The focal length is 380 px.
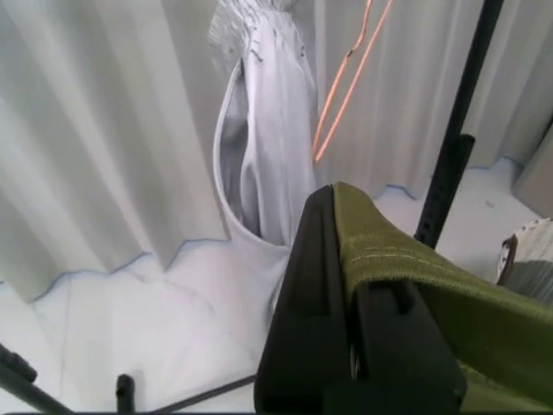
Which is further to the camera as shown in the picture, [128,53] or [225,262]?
[225,262]

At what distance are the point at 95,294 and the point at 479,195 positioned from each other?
147.5cm

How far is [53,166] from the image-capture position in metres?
1.011

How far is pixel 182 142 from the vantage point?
107.8cm

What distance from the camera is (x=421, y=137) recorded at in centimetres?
130.1

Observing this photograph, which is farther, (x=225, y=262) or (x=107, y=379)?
(x=225, y=262)

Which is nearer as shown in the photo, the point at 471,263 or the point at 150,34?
the point at 150,34

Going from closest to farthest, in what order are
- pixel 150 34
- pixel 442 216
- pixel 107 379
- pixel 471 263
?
pixel 442 216 < pixel 150 34 < pixel 107 379 < pixel 471 263

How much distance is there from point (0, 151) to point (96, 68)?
1.104 feet

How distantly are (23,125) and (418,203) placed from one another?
129.2cm

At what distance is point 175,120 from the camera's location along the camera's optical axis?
1030mm

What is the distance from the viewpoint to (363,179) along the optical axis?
137.4cm

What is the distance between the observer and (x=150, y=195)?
1.151 m

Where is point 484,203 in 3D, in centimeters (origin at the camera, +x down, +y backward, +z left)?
(-1.7, -142.0, -83.3)

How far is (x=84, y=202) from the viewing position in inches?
43.81

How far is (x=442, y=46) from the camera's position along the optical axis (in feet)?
3.508

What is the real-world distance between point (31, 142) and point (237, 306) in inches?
28.07

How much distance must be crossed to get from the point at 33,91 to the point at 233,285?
75.4 centimetres

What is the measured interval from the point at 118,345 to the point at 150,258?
12.41 inches

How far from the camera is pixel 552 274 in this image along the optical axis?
0.866 meters

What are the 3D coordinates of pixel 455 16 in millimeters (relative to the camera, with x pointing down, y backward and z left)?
(-546, -1015, -513)

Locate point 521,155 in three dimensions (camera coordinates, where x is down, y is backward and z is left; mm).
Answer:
(-228, -1523, -1063)

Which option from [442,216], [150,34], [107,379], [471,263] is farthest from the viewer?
[471,263]
